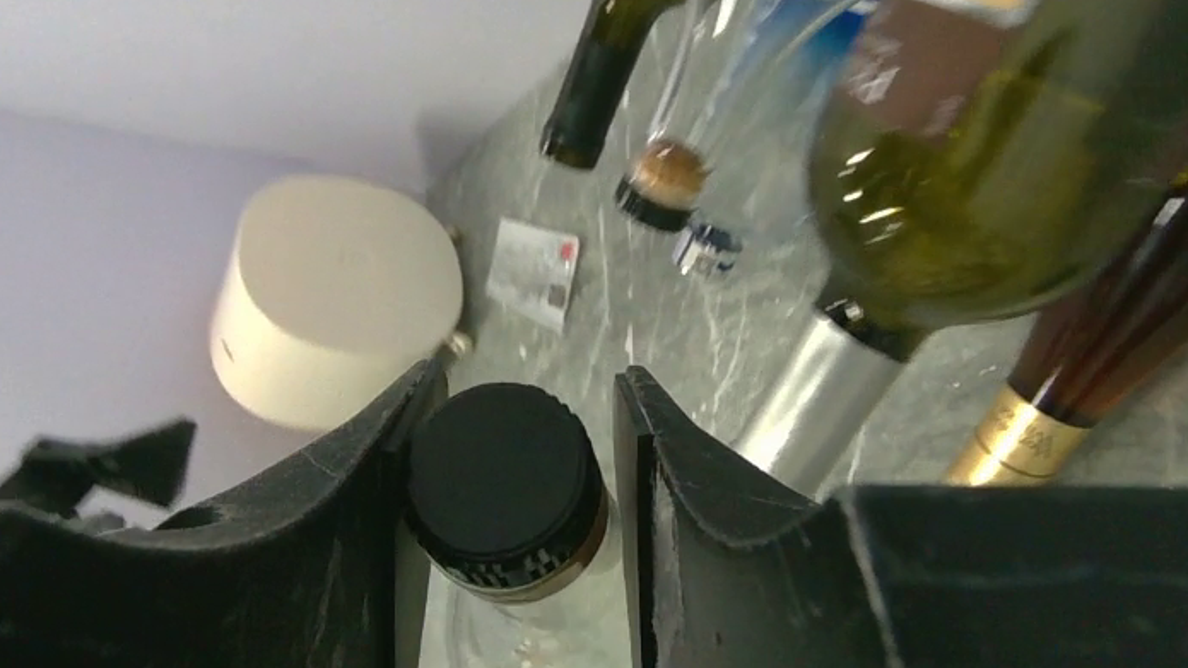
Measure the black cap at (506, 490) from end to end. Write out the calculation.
Actual size ~ 3.1 cm
Opposite edges: (434, 412), (570, 559)
Size in the image = sqrt((570 - 434)**2 + (559 - 412)**2) = 200 px
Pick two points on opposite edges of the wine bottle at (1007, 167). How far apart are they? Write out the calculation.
Actual size ~ 7.0 cm
Opposite edges: (852, 53), (1117, 249)
Size in the image = sqrt((1117 - 852)**2 + (249 - 53)**2) = 330 px
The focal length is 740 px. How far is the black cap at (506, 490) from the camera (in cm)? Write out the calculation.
Depth = focal length * actual size / size in the image = 740 * 3.1 / 200 = 11.5 cm
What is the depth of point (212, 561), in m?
0.047
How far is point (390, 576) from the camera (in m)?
0.095
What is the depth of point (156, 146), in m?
0.913
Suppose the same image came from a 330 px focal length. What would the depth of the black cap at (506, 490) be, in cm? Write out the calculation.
Depth = focal length * actual size / size in the image = 330 * 3.1 / 200 = 5.1 cm
